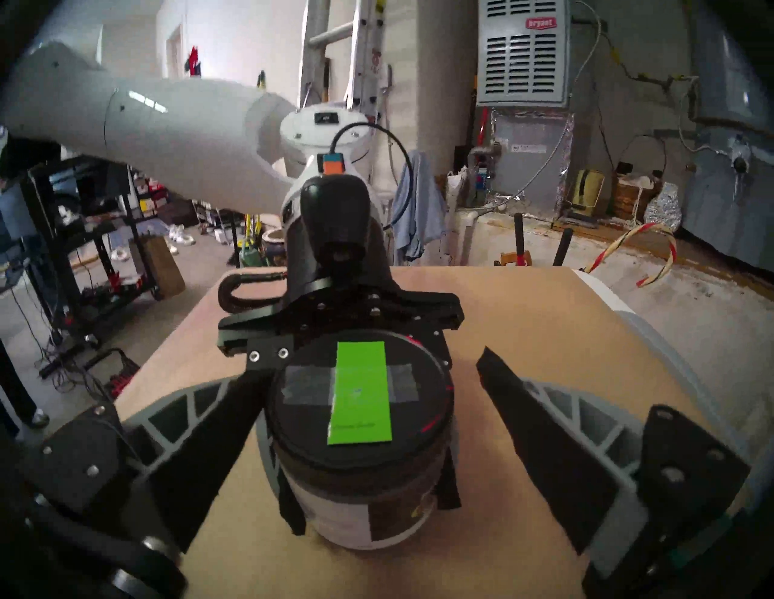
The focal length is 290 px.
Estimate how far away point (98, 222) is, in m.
1.57
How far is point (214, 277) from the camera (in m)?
2.24
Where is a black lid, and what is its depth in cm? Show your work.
Position in the image: (420, 396)
Endpoints: (267, 409), (452, 390)
Size in pixels = √((452 − 267)² + (409 − 390)²) = 186 px
True size ≈ 6.3 cm
Distance from the camera = focal length × true size / size in pixels = 290 × 6.3 / 186 = 9.8 cm
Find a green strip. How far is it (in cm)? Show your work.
Position in the image: (361, 398)
Endpoints: (334, 393), (388, 390)
Size in pixels = √((388 − 334)² + (393 − 390)²) = 54 px
True size ≈ 1.8 cm
Distance from the camera = focal length × true size / size in pixels = 290 × 1.8 / 54 = 9.7 cm
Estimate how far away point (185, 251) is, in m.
2.78
